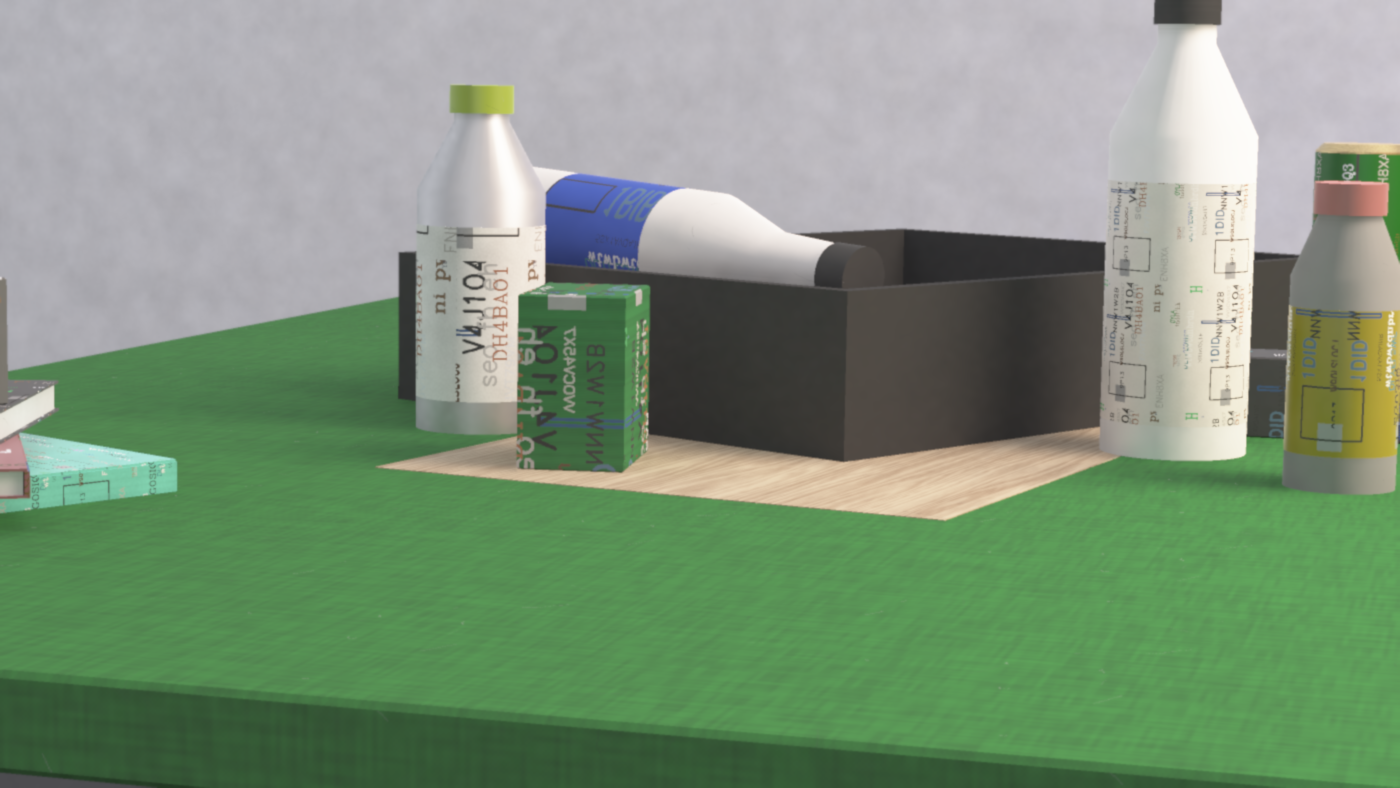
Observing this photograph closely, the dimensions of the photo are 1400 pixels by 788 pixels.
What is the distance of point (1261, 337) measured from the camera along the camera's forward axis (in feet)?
4.773

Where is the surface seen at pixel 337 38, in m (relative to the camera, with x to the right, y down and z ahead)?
(-0.532, -0.522, 4.099)

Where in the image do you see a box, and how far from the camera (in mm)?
[582, 377], 1174 mm

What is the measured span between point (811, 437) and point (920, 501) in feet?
0.420

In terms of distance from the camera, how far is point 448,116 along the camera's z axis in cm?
404.4

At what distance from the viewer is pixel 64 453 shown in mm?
1120

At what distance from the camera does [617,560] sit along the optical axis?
97.0 cm

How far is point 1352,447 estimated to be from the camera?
1149 mm

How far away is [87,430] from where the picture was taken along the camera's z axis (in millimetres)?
1287

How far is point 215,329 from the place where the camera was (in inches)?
166.38

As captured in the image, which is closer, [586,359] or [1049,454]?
[586,359]

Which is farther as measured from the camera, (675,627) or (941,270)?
(941,270)

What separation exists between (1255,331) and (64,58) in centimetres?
313.2

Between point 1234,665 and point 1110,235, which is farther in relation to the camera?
point 1110,235

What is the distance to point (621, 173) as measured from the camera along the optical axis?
12.967 ft

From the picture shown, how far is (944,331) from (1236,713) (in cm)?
52.5

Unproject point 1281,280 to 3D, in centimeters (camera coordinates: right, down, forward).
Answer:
(30.5, -5.9, 146.4)

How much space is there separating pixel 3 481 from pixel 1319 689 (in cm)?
48.0
